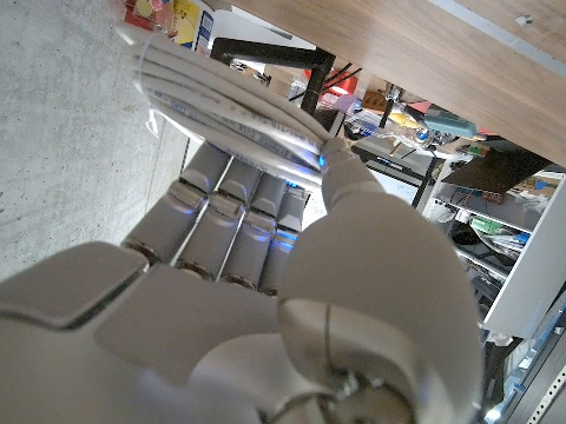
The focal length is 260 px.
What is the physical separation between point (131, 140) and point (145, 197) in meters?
0.427

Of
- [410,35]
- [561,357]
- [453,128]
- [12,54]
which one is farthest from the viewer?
[561,357]

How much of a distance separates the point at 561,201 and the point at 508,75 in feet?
5.624

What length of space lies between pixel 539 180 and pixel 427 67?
72.69 inches

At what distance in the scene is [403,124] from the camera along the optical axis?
88.7 centimetres

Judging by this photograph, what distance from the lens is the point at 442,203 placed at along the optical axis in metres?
2.426

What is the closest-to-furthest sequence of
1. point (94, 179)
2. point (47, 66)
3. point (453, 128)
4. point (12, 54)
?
point (12, 54), point (47, 66), point (453, 128), point (94, 179)

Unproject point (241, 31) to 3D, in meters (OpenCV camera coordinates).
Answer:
(-0.122, -0.485, 0.772)

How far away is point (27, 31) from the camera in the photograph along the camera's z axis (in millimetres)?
482

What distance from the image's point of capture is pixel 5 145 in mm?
494

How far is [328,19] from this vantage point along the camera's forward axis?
0.408 meters

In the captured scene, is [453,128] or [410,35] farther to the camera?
[453,128]

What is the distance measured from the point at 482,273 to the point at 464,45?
2.193 metres

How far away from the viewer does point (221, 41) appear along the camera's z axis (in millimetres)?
618

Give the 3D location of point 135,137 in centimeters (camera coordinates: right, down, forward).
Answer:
(-60.7, -28.2, 108.4)

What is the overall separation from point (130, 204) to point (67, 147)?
23.34 inches

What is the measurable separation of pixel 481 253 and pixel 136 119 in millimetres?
2511

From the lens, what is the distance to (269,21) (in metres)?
0.491

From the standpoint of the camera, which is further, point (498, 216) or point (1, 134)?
point (498, 216)

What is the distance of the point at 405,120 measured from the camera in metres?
0.866

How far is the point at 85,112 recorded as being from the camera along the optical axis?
2.334ft

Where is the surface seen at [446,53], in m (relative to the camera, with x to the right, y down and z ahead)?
(0.236, -0.211, 0.381)
